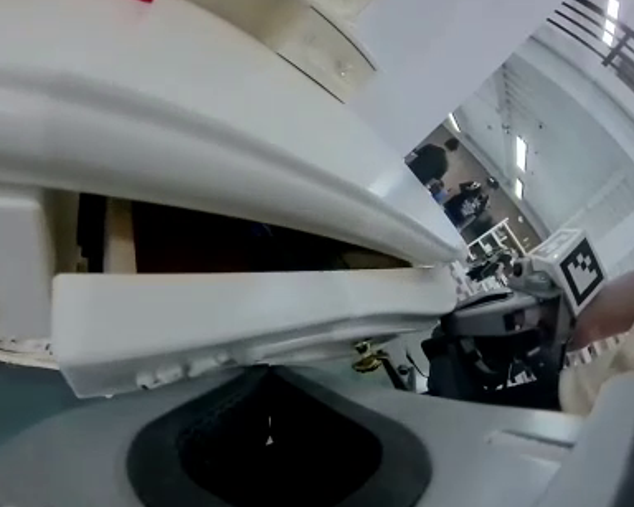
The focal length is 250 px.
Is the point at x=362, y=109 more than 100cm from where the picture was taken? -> no
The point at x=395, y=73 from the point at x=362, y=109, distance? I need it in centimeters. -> 12.4cm
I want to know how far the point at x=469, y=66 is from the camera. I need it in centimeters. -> 60.6cm
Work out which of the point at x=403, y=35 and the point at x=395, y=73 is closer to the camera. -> the point at x=403, y=35
